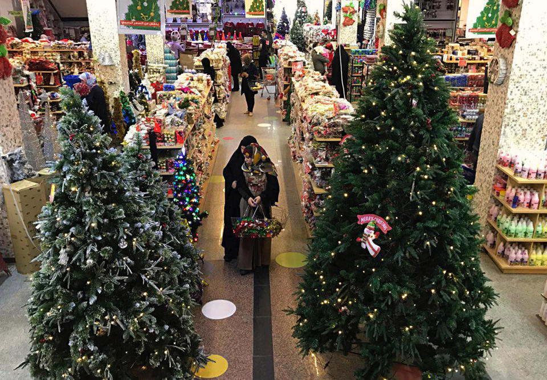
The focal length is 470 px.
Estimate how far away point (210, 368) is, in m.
3.88
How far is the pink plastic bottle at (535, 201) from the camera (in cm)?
516.8
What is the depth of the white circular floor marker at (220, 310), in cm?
470.7
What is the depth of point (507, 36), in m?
5.19
